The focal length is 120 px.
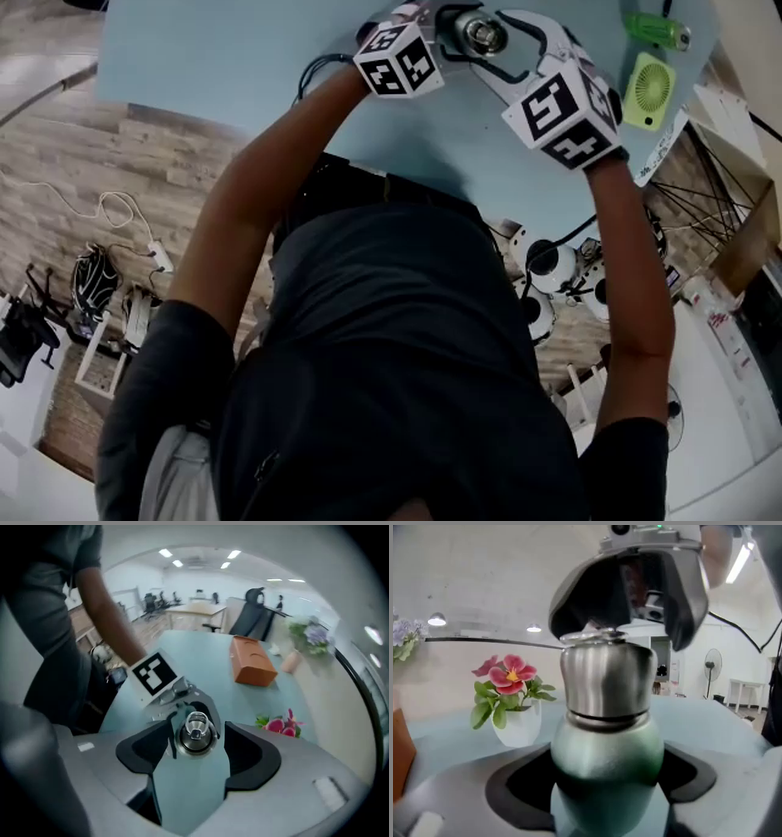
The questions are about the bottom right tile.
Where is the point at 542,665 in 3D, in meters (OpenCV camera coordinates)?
(-0.244, -0.086, 0.630)

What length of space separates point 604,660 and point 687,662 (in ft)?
11.955

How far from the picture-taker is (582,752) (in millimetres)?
68

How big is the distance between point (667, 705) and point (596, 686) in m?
0.429

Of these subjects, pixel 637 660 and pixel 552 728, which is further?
pixel 552 728

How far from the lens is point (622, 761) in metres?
0.061

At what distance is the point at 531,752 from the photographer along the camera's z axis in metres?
0.081

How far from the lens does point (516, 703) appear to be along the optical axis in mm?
141

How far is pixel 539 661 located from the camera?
0.617 m

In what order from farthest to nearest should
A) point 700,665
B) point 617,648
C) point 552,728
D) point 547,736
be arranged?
1. point 700,665
2. point 552,728
3. point 547,736
4. point 617,648

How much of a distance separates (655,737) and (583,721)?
2.14 inches

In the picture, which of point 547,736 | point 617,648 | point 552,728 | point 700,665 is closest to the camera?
point 617,648

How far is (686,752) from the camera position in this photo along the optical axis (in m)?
0.062

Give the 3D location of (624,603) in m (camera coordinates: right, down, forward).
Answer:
(0.040, -0.090, 0.119)

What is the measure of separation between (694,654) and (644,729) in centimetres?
361.4

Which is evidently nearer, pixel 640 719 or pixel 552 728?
pixel 640 719

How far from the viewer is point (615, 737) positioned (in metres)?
0.066

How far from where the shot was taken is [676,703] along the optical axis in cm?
39.0

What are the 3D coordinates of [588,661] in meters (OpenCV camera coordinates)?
(0.001, -0.011, 0.064)

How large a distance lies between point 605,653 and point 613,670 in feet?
0.033

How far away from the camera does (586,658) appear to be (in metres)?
0.065

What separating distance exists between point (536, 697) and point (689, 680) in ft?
11.805

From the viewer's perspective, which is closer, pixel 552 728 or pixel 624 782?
pixel 624 782
